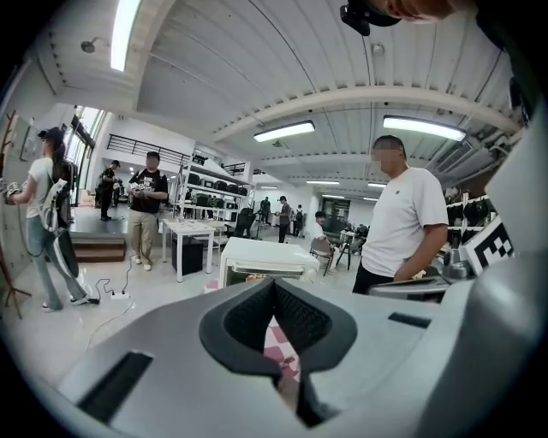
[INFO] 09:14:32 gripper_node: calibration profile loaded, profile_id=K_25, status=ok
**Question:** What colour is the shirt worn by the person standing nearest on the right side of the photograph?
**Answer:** The shirt is white.

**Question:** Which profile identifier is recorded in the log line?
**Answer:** K_25

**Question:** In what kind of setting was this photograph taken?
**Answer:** It was taken in a large, bright indoor workspace with shelving, tables and ceiling lights.

**Question:** Give me the range from the camera to the point at (263, 262). A rough figure will do.
**Answer:** 0.5 m

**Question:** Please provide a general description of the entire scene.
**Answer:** The photograph shows a wide-angle view of a spacious indoor area in which several people are standing or working. A gripper with dark jaws occupies the foreground, with a white box-shaped object just beyond it. Shelves, tables and chairs appear further back beneath long ceiling lights.

